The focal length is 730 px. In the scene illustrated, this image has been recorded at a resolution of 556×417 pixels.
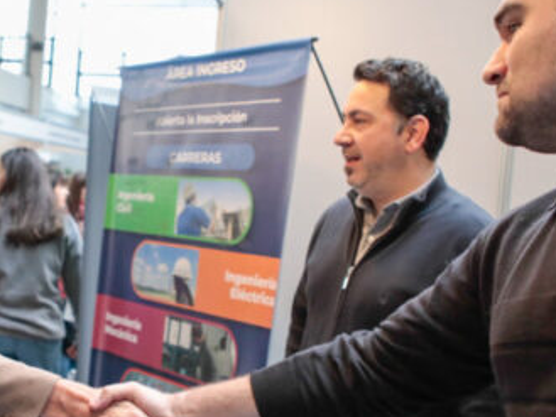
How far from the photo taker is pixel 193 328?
239cm

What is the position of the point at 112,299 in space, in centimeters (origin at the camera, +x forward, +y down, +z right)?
(264, 34, -62)

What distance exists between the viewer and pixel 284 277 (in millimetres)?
2863

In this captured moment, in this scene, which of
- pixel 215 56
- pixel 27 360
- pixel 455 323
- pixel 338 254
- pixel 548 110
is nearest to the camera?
pixel 548 110

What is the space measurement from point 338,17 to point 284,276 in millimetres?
1008

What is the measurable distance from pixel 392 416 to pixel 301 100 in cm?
111

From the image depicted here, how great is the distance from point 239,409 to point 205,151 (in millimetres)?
1208

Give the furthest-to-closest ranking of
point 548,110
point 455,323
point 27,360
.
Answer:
point 27,360, point 455,323, point 548,110

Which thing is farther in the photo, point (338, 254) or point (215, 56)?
point (215, 56)

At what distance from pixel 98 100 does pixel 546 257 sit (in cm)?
216

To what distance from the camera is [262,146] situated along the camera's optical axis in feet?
7.42

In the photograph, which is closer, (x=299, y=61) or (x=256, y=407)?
(x=256, y=407)

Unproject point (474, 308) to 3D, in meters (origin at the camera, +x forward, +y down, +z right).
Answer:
(1.18, 0.16, 0.30)

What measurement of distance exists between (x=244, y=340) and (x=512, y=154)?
3.89 ft

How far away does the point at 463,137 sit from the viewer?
277 cm

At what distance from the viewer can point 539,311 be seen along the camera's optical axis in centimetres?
93

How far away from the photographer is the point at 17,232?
3025 millimetres

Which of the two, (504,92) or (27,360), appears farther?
(27,360)

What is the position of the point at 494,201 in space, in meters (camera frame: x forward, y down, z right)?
(2.75, -0.02, 0.75)

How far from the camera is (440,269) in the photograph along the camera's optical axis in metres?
1.83

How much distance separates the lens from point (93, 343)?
106 inches

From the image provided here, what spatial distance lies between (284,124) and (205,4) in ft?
39.9

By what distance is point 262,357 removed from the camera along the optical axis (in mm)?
2218
